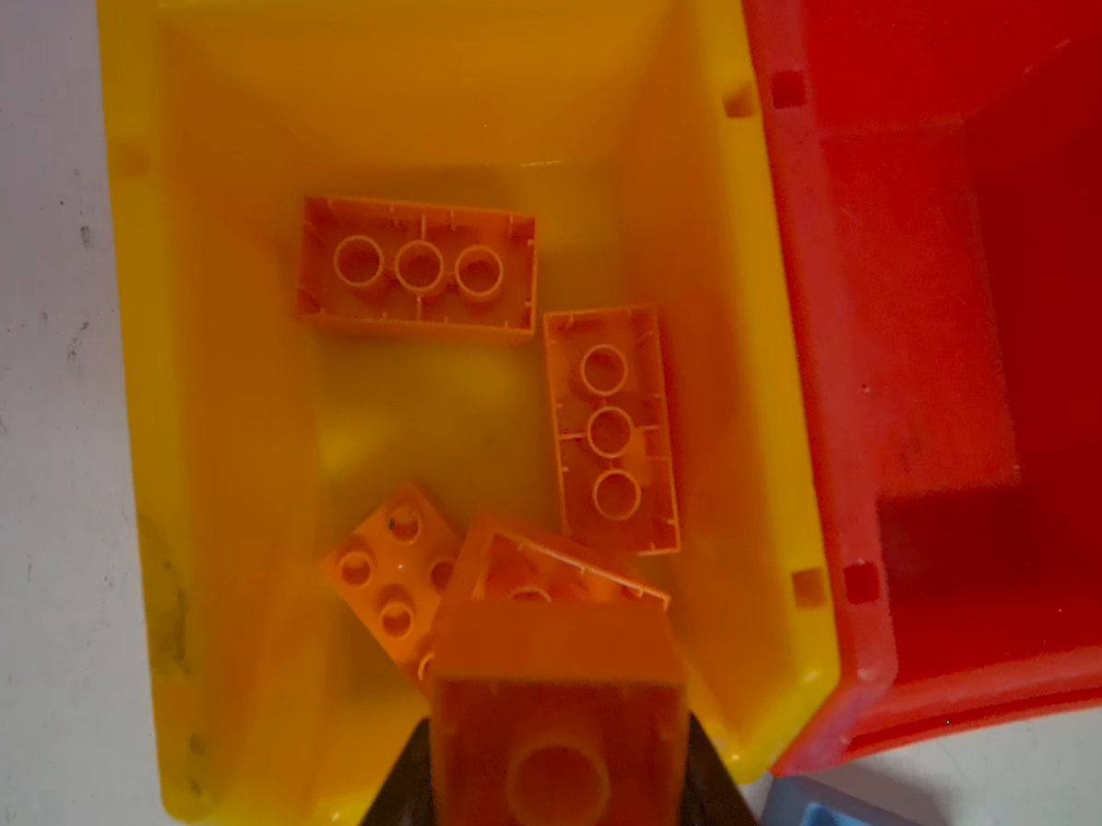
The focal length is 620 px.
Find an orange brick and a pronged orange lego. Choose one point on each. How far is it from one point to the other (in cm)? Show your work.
Orange brick: pixel (419, 271), depth ≈ 17.5 cm
Pronged orange lego: pixel (560, 682), depth ≈ 6.9 cm
Gap across the image ≈ 7.4 cm
Depth gap = 17.5 - 6.9 = 10.6 cm
Total distance = sqrt(gap across the image^2 + depth gap^2) = sqrt(7.4^2 + 10.6^2) = 12.9 cm
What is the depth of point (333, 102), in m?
0.147
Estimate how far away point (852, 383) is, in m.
0.121
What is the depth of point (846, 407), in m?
0.120
